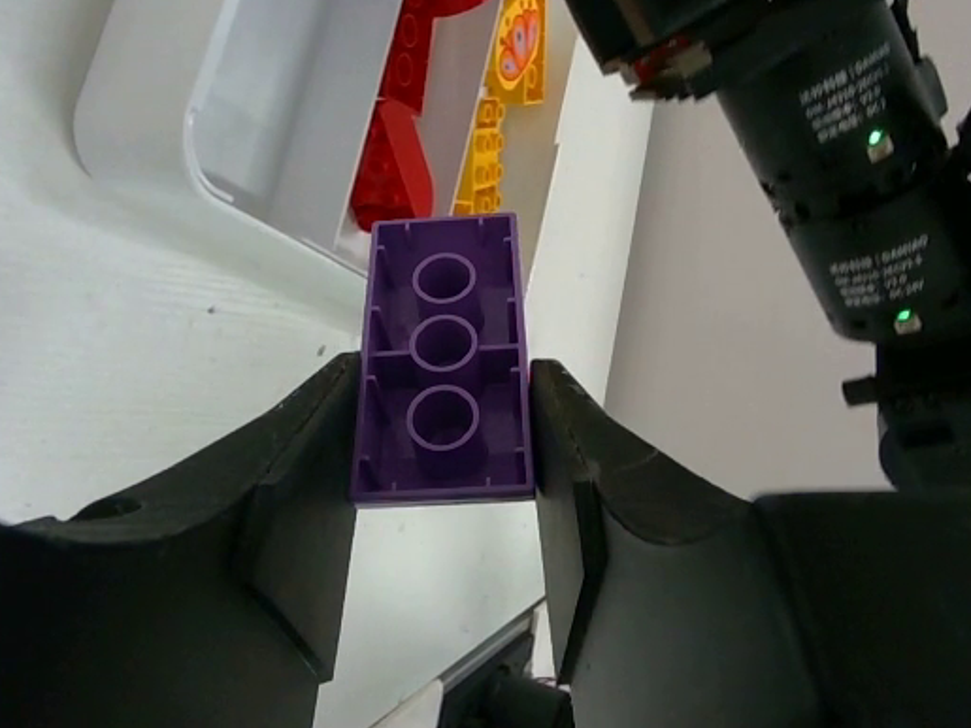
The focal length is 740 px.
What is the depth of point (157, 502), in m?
0.077
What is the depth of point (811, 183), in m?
0.233
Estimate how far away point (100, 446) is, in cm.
22.2
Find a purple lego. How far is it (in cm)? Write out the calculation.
Location: (444, 417)
Opposite edges: (363, 363), (525, 356)
Size in the image = √((525 - 363)² + (363 - 356)²) = 162 px
Physical size ≈ 3.1 cm
Distance from the camera = focal length · physical size / size in the image = 740 · 3.1 / 162 = 14.2 cm
